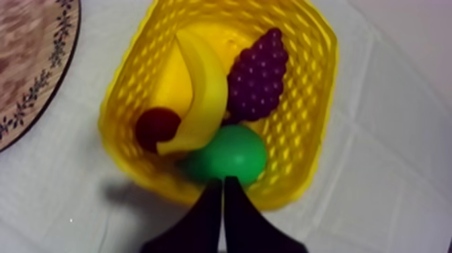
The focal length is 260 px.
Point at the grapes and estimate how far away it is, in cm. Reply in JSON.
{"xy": [259, 73], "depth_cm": 26.7}
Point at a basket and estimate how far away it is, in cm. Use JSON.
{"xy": [317, 48], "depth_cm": 25.9}
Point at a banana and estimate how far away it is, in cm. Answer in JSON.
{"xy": [201, 87], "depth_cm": 26.5}
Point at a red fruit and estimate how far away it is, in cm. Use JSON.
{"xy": [156, 128], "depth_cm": 23.6}
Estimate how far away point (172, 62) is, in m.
0.28
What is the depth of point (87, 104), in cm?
25.3
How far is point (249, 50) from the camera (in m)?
0.27
